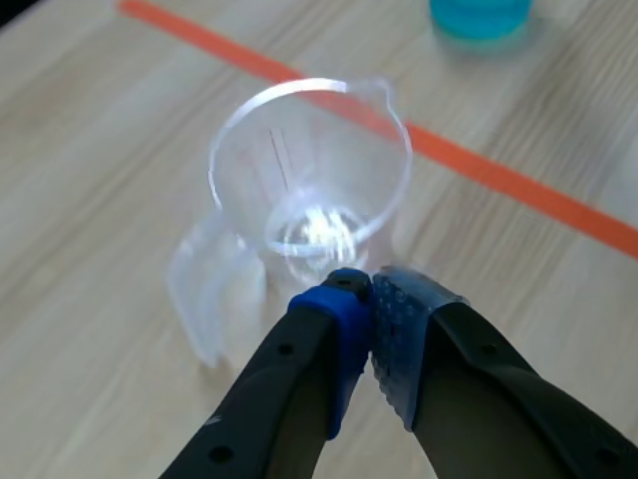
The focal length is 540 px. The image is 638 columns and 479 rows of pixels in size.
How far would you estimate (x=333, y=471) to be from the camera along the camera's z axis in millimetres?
257

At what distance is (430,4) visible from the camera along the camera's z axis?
0.408 metres

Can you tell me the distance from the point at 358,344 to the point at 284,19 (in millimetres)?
390

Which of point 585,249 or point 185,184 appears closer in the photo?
point 585,249

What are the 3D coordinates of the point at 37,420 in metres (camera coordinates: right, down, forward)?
(-0.150, 0.097, 0.283)

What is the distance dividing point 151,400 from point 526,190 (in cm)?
25.2

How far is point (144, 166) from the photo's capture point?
1.218 feet

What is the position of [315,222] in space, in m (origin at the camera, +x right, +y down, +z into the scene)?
(-0.002, -0.010, 0.317)

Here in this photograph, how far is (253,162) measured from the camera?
283 mm

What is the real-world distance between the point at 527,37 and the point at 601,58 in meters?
0.055

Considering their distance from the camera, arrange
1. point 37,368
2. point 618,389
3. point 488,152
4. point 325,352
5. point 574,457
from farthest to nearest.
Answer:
point 488,152
point 37,368
point 618,389
point 325,352
point 574,457

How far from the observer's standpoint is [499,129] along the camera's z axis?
361 mm

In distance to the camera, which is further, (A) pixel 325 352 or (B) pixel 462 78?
(B) pixel 462 78

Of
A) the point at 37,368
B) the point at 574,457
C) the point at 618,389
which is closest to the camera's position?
the point at 574,457

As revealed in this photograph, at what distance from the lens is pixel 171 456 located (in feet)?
0.877

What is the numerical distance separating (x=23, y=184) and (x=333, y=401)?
0.349 m

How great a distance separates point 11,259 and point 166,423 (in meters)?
0.155

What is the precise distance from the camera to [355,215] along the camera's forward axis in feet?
1.037

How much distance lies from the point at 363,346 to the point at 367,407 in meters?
0.177

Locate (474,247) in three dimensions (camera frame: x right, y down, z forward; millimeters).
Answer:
(92, 5, 316)

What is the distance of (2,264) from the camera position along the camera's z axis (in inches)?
13.32

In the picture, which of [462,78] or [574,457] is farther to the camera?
[462,78]

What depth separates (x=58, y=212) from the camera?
35.7cm
